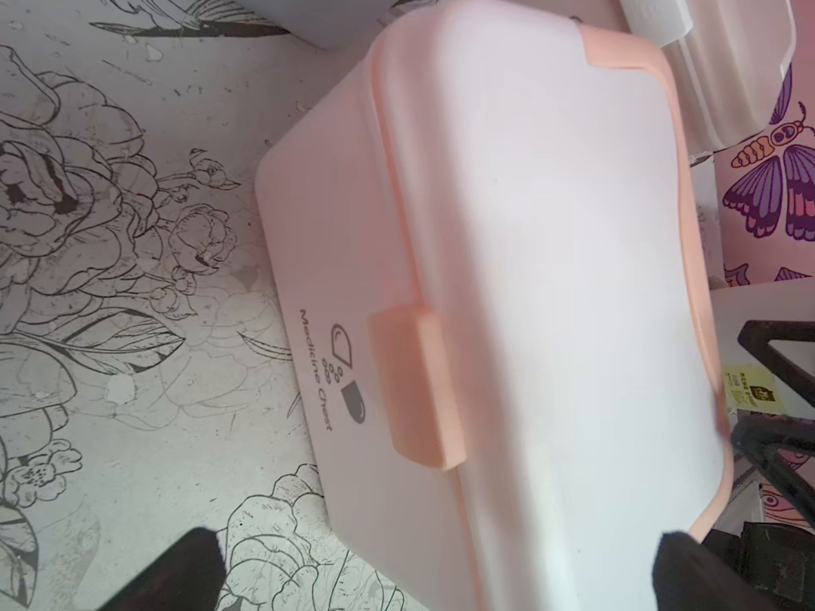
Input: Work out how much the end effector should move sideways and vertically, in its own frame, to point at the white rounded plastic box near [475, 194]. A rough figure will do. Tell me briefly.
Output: Move 9 millimetres to the right and 53 millimetres up.
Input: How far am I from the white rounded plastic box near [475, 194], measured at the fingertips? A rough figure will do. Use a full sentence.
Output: The fingertips are 83 millimetres from the white rounded plastic box near [475, 194].
